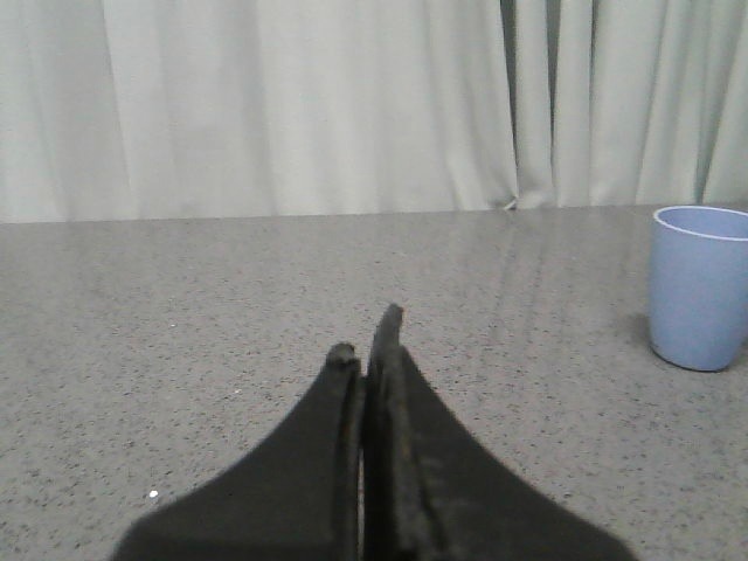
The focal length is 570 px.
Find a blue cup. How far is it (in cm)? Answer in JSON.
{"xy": [699, 242], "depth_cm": 37.7}
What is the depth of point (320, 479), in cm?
6.8
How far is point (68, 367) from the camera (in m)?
0.424
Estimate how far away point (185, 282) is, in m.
0.576
